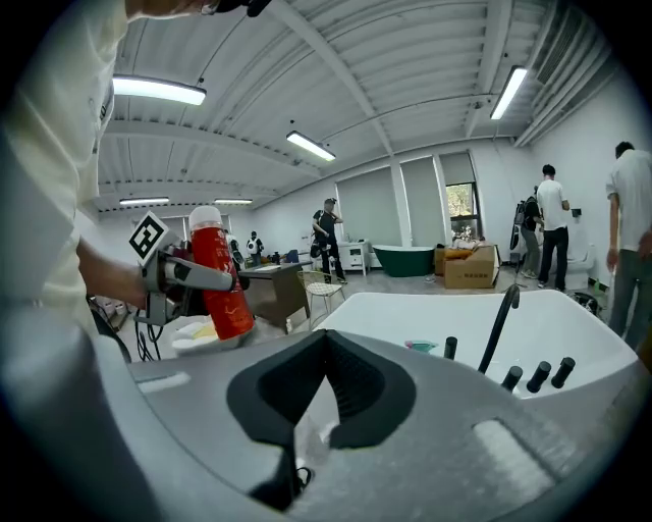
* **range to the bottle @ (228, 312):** 18 cm
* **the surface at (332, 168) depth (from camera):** 360 cm
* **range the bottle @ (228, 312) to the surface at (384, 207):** 381 cm
